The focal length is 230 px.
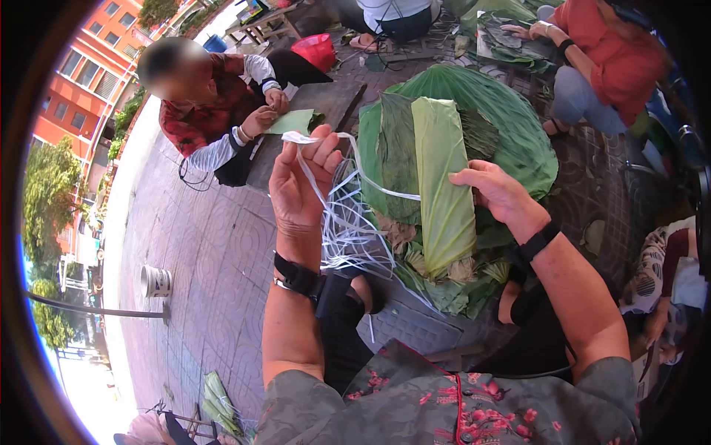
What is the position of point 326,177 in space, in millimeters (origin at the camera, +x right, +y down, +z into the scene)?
(-57, -64, 307)

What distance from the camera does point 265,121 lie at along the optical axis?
2.014 ft

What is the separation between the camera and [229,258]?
1110mm

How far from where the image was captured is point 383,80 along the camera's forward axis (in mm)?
1029

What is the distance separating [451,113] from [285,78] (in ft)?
2.536

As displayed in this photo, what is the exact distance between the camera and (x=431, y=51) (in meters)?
1.005

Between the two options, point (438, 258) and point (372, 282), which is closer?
point (438, 258)

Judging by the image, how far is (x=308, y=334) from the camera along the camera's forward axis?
29.0 centimetres

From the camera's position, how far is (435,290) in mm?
747

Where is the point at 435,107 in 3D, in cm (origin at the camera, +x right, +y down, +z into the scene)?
(11.8, -20.1, 34.4)

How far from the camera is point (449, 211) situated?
0.338 m

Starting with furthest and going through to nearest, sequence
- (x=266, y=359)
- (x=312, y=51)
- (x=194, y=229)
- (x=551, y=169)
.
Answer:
(x=194, y=229) > (x=312, y=51) > (x=551, y=169) > (x=266, y=359)

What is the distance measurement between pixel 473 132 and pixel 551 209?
23.67 inches

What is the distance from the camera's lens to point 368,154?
19.33 inches

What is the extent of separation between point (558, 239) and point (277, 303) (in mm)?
387

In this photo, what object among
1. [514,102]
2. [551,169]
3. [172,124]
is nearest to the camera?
[551,169]

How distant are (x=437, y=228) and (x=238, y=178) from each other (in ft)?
2.273

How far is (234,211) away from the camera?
1173mm

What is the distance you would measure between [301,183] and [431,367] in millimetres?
394

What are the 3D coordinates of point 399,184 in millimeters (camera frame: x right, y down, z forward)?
(62, -79, 440)

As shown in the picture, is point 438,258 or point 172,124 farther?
point 172,124

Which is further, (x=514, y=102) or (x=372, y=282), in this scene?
(x=372, y=282)

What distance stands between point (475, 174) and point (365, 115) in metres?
0.313
